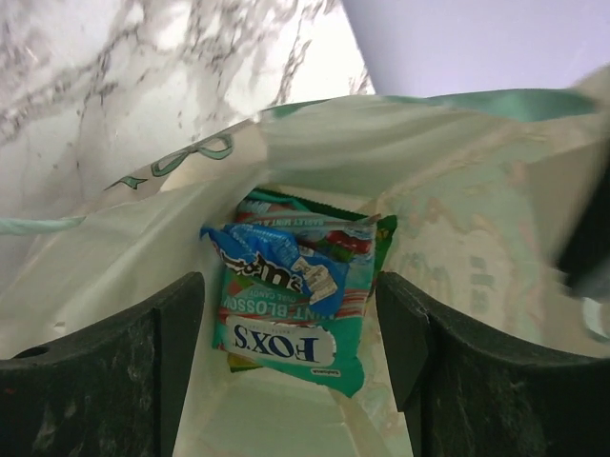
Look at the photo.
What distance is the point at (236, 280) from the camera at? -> Roughly 29.2 cm from the viewpoint.
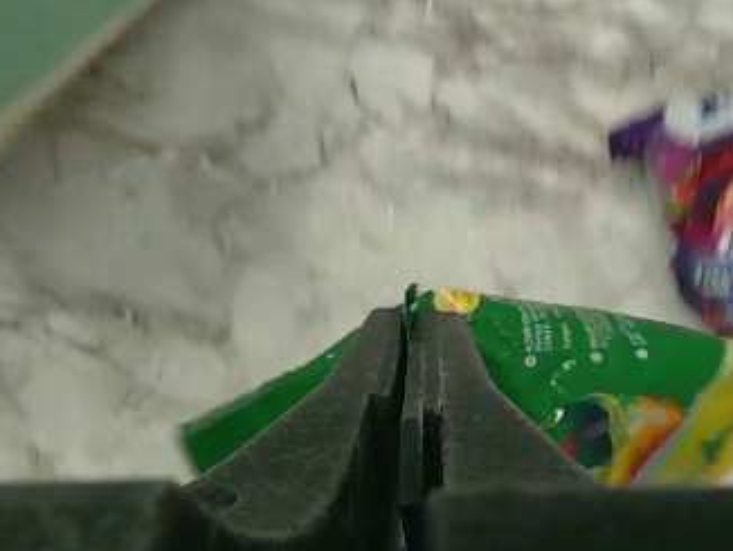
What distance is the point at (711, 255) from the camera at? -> Roughly 32.9 cm from the viewpoint.
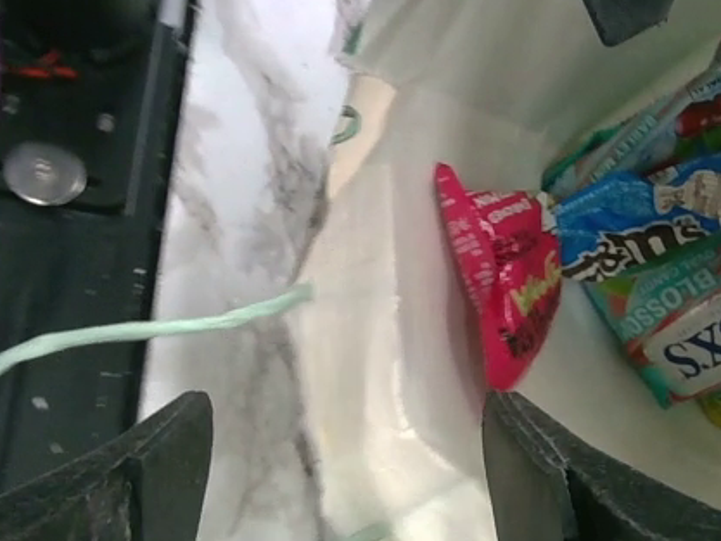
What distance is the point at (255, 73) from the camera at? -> Roughly 35.3 cm from the viewpoint.
